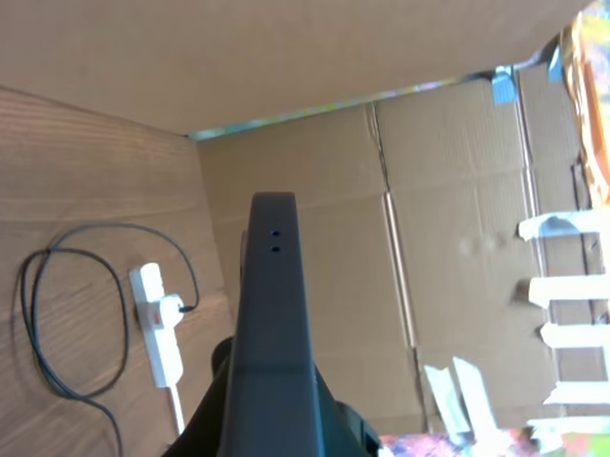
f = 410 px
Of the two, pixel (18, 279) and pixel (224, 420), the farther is pixel (18, 279).
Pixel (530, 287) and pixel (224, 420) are 103.8 cm apart.
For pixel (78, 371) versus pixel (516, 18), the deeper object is pixel (516, 18).
